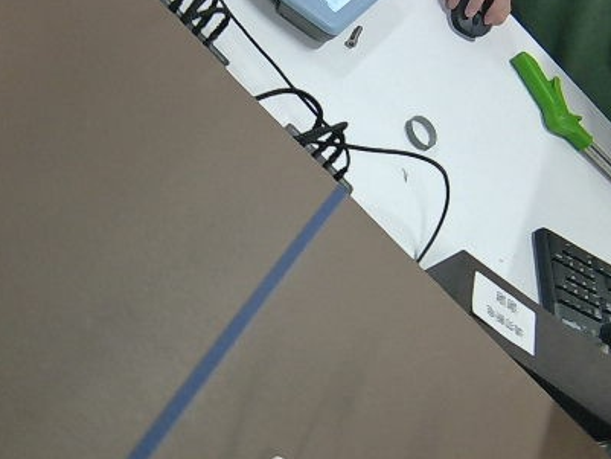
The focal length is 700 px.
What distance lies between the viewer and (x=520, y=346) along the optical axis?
667mm

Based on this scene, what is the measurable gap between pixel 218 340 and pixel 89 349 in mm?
84

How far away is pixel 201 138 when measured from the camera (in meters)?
0.503

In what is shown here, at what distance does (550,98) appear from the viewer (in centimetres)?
103.9

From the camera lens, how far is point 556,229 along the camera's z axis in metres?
0.925

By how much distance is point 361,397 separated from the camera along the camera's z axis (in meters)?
0.488

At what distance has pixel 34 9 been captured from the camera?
46.4 cm

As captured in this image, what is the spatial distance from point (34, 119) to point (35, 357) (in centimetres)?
15.1

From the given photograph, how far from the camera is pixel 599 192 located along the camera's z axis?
1036mm

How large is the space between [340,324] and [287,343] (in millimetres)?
52

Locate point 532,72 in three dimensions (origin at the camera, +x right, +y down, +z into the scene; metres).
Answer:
(0.330, -0.229, 1.046)

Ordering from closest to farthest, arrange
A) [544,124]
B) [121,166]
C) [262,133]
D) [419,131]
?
[121,166] → [262,133] → [419,131] → [544,124]

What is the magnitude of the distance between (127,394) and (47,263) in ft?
0.286

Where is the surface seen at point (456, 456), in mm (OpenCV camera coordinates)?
(107, 162, 516)

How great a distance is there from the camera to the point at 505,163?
0.922 m

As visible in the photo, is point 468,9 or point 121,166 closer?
point 121,166

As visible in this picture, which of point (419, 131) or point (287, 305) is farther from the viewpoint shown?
point (419, 131)

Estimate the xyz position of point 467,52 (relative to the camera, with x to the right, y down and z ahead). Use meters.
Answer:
(0.224, -0.246, 0.992)

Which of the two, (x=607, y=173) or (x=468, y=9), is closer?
(x=468, y=9)

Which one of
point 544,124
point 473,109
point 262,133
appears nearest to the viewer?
point 262,133

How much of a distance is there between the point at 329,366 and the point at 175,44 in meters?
0.264

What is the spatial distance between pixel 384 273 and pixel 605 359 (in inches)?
12.64

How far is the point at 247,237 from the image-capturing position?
0.489m
